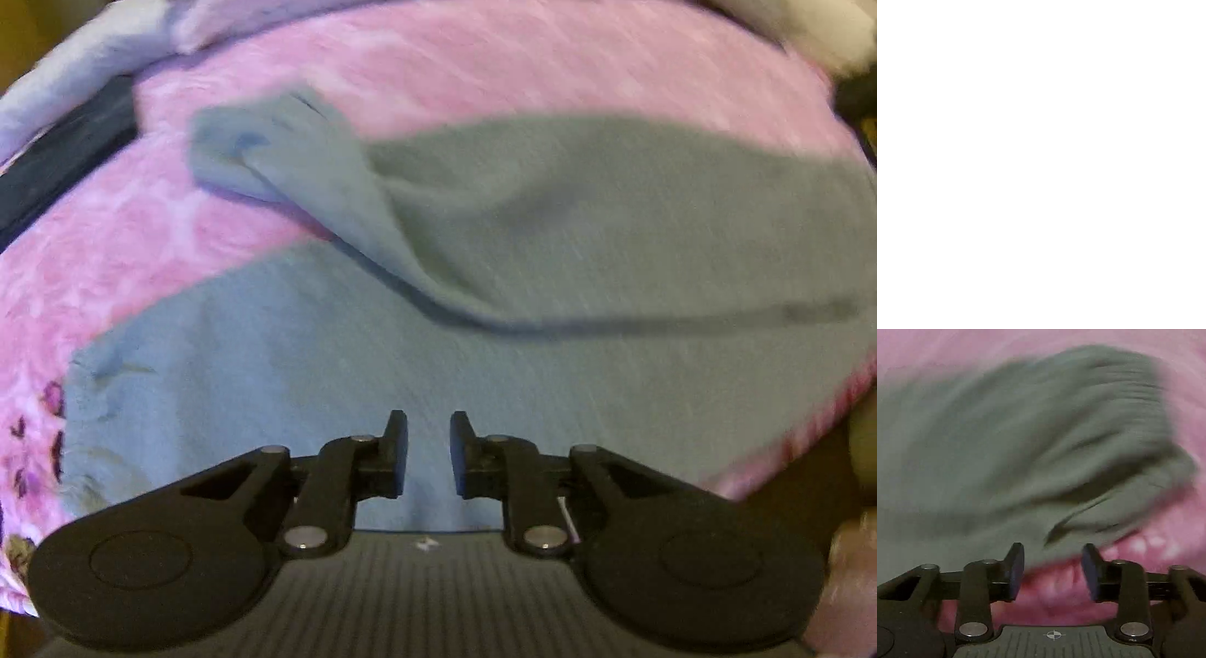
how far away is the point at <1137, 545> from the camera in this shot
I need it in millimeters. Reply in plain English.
Roughly 203 millimeters.
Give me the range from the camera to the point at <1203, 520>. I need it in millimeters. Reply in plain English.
It's about 210 millimeters away.
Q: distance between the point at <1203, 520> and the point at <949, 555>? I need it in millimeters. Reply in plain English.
Close to 213 millimeters.
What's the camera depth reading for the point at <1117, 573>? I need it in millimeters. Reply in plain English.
Approximately 92 millimeters.
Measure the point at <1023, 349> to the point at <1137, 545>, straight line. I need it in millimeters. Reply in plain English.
Best guess: 310 millimeters.
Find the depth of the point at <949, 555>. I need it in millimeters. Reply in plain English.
That's 194 millimeters.
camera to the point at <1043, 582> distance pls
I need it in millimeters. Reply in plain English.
192 millimeters or so.
